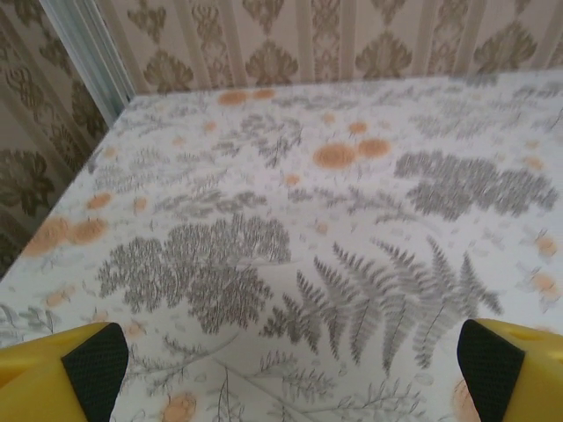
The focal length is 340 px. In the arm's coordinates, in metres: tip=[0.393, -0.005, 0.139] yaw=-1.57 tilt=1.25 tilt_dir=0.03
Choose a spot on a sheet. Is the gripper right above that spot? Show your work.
Sheet: at (292, 246)
Spot straight below the gripper: below the picture
Gap right in the picture: about -0.009 m
Gap up in the picture: about 0.133 m
Picture right, in the arm's axes = (cos(yaw), sin(yaw)) = (cos(-1.57), sin(-1.57)) = (0.001, -1.000)
Picture up, in the arm's axes = (-sin(yaw), cos(yaw)) = (1.000, 0.001)
Move = gap right * picture right + gap up * picture up = -0.009 * (0.001, -1.000) + 0.133 * (1.000, 0.001) = (0.133, 0.009) m
New position = tip + move = (0.393, -0.005) + (0.133, 0.009) = (0.526, 0.004) m
Distance to move = sqrt(0.133^2 + 0.009^2) = 0.133 m
Lined up (within 0.02 m)? 0.133 >= 0.02, so no
